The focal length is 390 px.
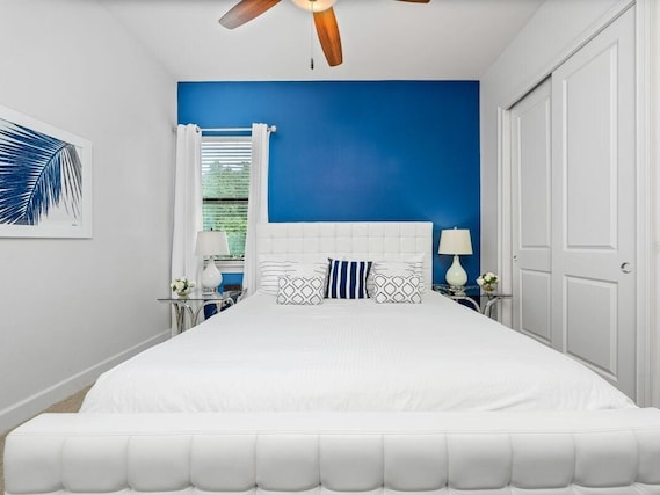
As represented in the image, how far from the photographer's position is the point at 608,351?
2223 millimetres

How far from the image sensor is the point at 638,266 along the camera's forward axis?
1.93m

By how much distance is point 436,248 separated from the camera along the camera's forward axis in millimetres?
3919

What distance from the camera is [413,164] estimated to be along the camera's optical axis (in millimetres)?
3907

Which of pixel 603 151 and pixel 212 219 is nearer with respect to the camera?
pixel 603 151

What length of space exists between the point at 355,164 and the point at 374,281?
1367 mm

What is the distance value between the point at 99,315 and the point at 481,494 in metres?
2.75

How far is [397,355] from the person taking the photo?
150 cm

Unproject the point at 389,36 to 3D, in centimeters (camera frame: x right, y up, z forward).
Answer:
(48, 169, 310)

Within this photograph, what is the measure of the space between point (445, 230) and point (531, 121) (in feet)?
3.92

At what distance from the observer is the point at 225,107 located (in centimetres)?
398

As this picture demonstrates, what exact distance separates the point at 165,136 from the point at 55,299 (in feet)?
6.42

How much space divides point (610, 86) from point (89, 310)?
3.59 metres

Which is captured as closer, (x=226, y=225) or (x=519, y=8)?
(x=519, y=8)

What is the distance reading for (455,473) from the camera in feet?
3.82

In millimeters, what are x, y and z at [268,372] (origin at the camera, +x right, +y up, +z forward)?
(-214, -438, 1364)

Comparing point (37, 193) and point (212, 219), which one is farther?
point (212, 219)

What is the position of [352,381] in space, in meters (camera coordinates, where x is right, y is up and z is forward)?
(0.08, -0.46, 1.32)

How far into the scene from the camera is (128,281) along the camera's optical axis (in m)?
3.24

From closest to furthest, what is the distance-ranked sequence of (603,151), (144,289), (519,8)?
1. (603,151)
2. (519,8)
3. (144,289)

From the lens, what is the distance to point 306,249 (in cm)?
373

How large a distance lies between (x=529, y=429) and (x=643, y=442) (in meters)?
0.34

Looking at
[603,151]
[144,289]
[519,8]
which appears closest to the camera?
[603,151]
